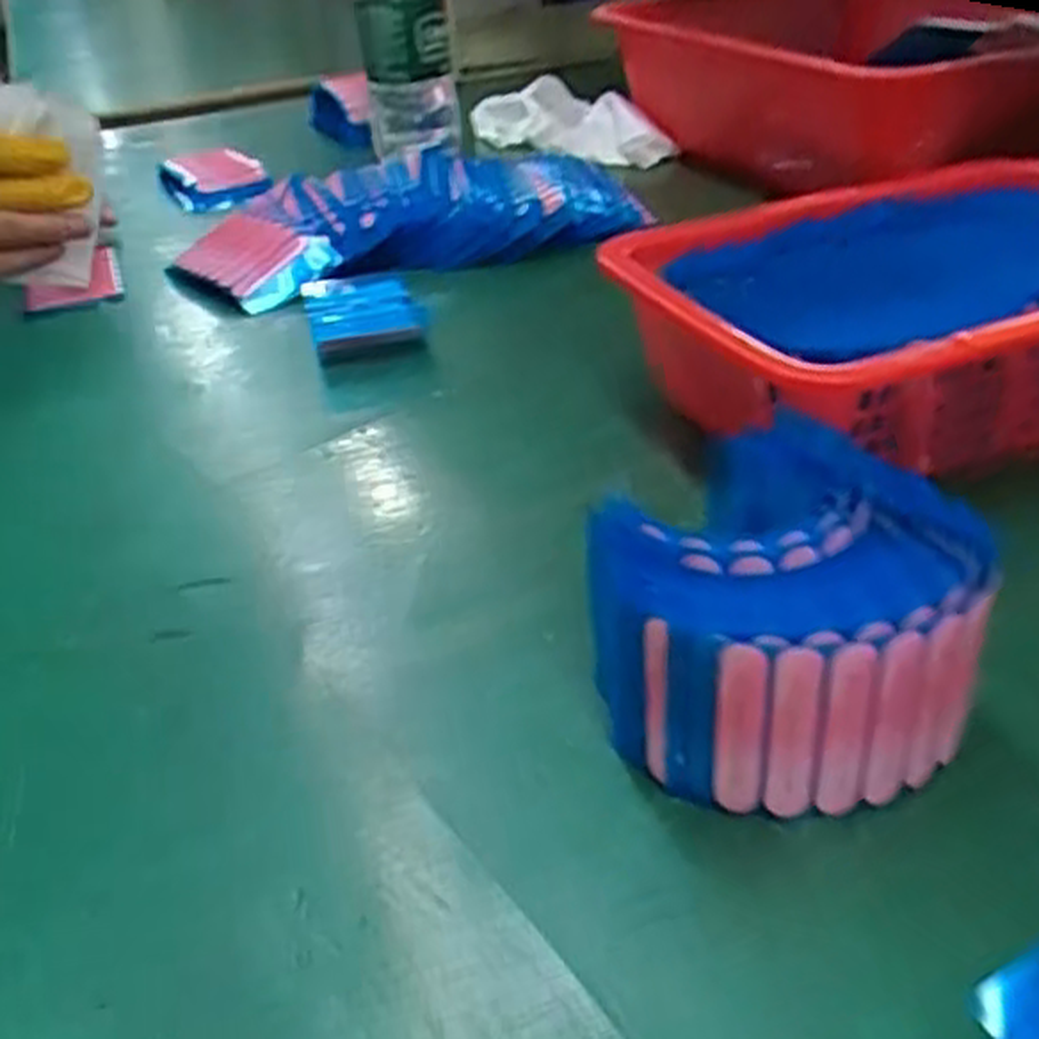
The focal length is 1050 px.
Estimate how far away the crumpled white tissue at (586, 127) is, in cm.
83.1
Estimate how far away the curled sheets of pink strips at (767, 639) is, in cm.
27.1
